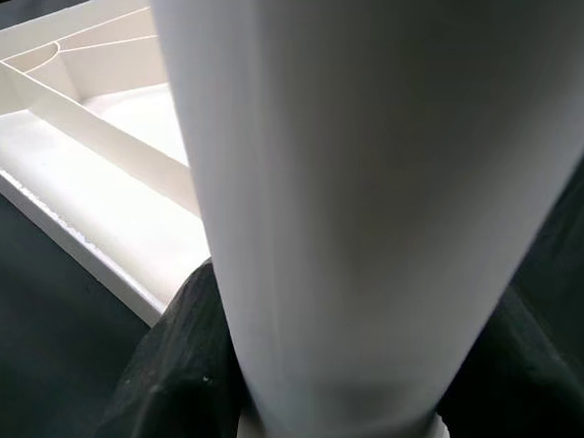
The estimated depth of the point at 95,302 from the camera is 161 mm.
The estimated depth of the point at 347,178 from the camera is 50 mm.
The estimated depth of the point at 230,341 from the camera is 62 mm.
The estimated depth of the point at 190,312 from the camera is 63 mm.
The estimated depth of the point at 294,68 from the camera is 45 mm.
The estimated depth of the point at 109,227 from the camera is 186 mm.
